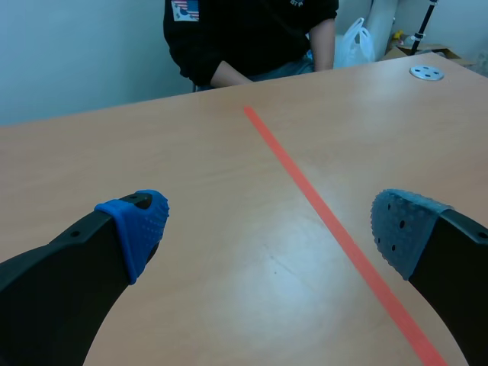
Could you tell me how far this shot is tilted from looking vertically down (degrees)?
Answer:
45 deg
